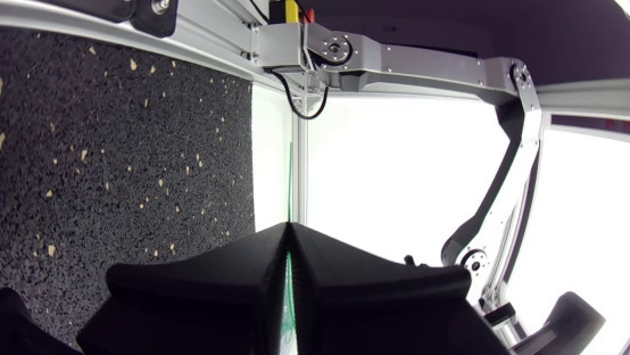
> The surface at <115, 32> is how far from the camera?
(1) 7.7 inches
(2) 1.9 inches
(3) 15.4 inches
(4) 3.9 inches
4
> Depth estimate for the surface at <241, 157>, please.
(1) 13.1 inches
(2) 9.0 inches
1
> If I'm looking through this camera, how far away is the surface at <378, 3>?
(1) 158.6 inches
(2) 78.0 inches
2
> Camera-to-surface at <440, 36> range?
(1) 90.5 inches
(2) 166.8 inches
1
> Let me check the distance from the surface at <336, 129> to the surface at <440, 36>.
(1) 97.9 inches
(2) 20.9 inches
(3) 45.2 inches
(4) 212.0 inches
1
